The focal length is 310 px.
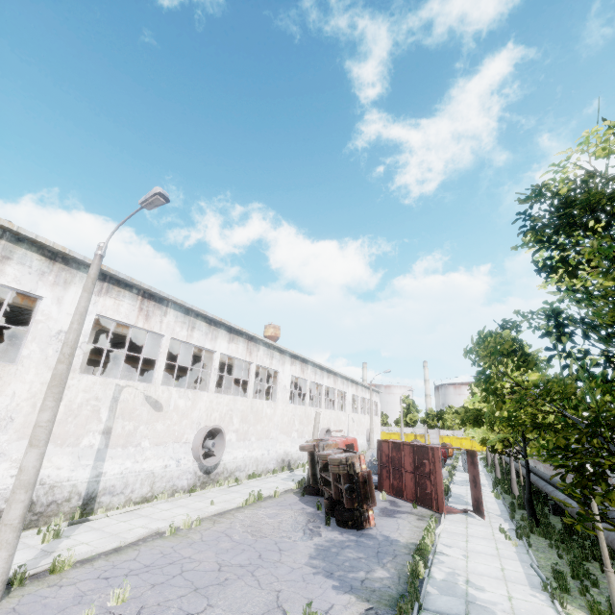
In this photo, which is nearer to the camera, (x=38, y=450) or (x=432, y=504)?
(x=38, y=450)

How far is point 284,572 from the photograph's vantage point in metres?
8.80

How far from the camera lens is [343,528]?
41.5 ft

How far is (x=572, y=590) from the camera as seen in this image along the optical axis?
8.70m

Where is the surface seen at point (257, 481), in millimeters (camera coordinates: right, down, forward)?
(-3435, 11875, 20938)

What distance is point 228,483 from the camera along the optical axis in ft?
62.5

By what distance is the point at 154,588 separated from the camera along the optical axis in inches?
300

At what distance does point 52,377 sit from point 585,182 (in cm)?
1252

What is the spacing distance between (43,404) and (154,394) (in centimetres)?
811

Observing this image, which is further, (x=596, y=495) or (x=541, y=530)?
(x=541, y=530)

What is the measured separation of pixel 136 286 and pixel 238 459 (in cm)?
1325

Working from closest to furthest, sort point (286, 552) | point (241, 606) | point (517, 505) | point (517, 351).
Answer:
point (241, 606) < point (286, 552) < point (517, 351) < point (517, 505)

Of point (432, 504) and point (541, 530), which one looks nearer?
point (541, 530)

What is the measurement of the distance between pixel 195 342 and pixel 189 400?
3.33 meters

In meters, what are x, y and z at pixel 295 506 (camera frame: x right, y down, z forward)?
(-0.60, 10.03, 15.46)

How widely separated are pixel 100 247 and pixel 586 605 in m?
16.5

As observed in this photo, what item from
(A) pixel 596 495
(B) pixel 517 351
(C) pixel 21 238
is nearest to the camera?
(A) pixel 596 495

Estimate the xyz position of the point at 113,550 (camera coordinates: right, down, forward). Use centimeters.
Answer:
(-602, 755, 956)

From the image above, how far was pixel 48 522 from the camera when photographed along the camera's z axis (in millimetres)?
11289

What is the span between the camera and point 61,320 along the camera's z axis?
12.3 meters

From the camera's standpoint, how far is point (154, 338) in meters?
19.3

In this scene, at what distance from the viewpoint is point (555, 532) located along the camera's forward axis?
42.6ft

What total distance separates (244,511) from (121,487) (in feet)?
18.4
